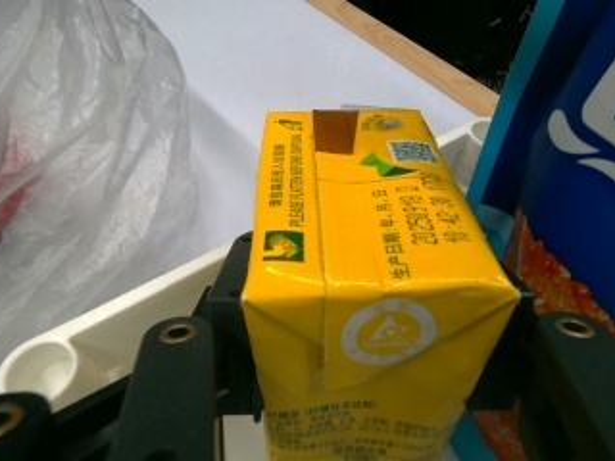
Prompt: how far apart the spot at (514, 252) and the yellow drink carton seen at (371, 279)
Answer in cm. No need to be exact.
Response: 7

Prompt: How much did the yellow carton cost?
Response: I can't tell its price from the photo.

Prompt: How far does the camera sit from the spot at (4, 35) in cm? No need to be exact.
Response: 12

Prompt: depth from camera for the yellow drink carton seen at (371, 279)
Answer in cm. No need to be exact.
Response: 7

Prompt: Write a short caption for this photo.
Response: Gripper holding a yellow drink carton

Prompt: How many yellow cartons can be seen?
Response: There is one yellow carton.

